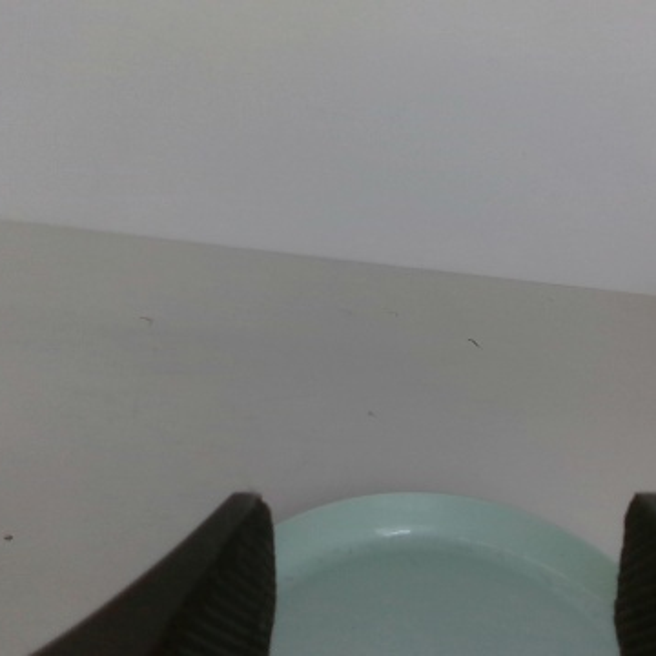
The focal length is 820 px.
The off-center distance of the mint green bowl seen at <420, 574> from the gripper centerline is 0.3cm to the left.
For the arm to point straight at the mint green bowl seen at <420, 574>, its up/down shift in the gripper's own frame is 14.6cm down.
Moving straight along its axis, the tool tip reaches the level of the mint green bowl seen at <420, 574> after 18.7cm.
